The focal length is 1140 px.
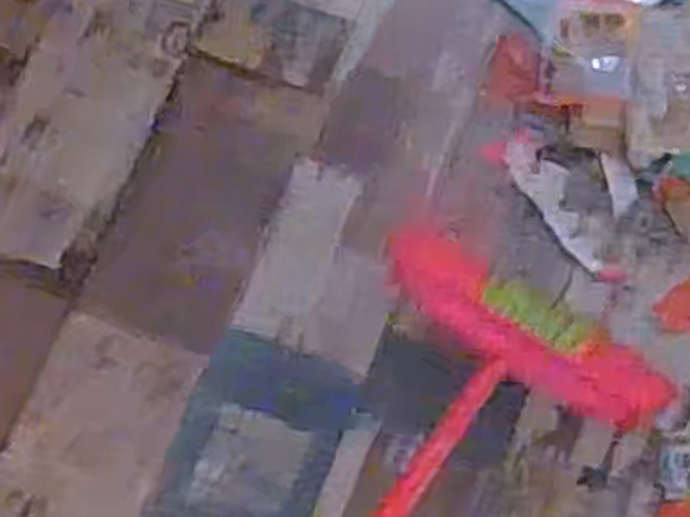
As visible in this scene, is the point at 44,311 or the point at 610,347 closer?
the point at 610,347

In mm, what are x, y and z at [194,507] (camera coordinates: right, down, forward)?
(-167, 280, 1328)

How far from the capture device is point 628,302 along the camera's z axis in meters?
1.284

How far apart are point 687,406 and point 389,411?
1.097 feet

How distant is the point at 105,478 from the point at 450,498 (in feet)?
1.300

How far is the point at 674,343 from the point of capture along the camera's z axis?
1.264 meters

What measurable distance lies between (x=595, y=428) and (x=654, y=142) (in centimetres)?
34.2

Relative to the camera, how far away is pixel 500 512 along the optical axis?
125.3 centimetres

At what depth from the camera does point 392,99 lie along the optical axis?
1380 mm

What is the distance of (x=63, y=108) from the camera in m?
1.439

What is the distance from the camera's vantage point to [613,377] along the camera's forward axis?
126.6cm

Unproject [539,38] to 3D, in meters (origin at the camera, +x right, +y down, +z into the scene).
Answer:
(0.235, -0.267, 1.355)

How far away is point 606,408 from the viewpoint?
1.262 m

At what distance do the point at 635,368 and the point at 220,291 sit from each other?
0.496m

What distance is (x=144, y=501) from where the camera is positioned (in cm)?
133.9

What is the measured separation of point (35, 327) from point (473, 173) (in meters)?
0.550

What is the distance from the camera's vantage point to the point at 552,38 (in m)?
1.354

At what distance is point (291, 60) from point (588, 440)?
1.905ft

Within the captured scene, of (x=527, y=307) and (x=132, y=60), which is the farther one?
(x=132, y=60)

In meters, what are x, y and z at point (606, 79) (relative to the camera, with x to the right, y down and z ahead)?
(0.312, -0.214, 1.333)
